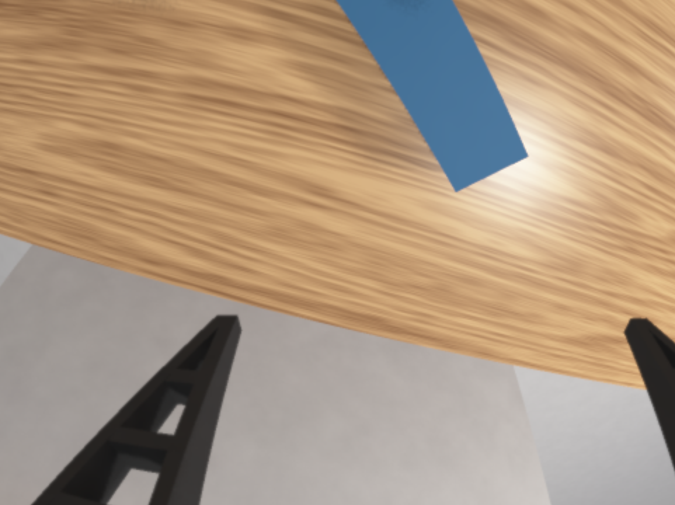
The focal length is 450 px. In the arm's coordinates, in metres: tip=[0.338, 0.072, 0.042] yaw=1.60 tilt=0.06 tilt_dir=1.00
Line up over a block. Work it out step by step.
Block: at (427, 55)
Where the gripper would land: (400, 113)
Gap right in the image ~ 0.008 m
Gap up in the image ~ 0.033 m
Image right, in the arm's axes = (cos(yaw), sin(yaw)) = (cos(1.60), sin(1.60)) = (-0.029, 1.000)
Image up, in the arm's axes = (-sin(yaw), cos(yaw)) = (-1.000, -0.029)
Move = gap right * image right + gap up * image up = 0.008 * (-0.029, 1.000) + 0.033 * (-1.000, -0.029) = (-0.033, 0.007) m
Goal = tip + move = (0.338, 0.072) + (-0.033, 0.007) = (0.305, 0.079) m
Distance to move = sqrt((-0.033)**2 + 0.007**2) = 0.034 m
Lined up already (within 0.02 m)? 0.034 >= 0.02, so no
